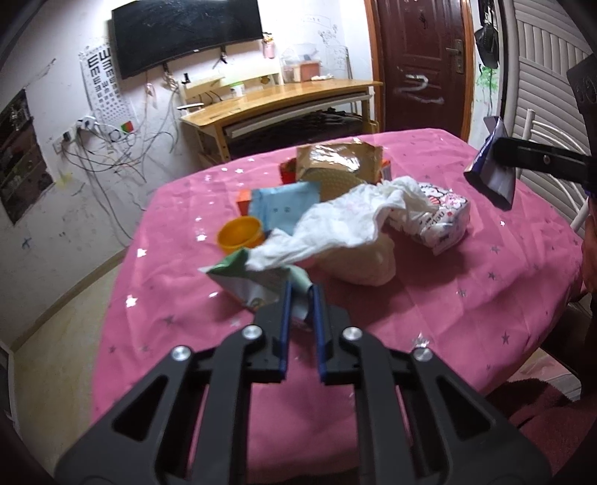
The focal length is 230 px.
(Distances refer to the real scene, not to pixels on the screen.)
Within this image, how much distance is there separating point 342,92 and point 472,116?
38.64 inches

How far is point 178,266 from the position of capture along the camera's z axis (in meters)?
0.200

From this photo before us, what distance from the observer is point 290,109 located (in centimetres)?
96.8

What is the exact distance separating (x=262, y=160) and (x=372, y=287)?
10.70 inches

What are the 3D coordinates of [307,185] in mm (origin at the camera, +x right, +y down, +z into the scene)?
(5, -44, 201)

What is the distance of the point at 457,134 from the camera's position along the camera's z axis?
1336mm

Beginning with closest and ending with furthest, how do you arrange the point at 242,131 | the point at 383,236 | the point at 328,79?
the point at 383,236, the point at 242,131, the point at 328,79

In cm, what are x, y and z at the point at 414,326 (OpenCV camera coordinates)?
(7.4, 6.0, 12.9)

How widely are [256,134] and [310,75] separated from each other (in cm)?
68.2

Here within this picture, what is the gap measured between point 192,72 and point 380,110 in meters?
1.589

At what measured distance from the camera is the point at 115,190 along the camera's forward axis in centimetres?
112.7

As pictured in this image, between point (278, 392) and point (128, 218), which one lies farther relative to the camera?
point (128, 218)

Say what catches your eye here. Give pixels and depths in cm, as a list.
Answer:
- white crumpled tissue [336, 224]: 14.2 cm
- orange cup [239, 233]: 20.1 cm
- blue packet [284, 205]: 20.3 cm
- brown padded envelope [336, 160]: 19.4 cm
- brown door [422, 63]: 122.6 cm
- Hello Kitty wrapper [444, 216]: 14.7 cm

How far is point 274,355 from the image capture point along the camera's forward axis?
7.1cm

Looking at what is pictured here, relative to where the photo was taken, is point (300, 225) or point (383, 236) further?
point (300, 225)

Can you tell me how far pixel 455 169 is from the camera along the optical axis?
271mm

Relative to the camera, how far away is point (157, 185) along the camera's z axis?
131.4cm

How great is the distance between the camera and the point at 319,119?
139.6 centimetres
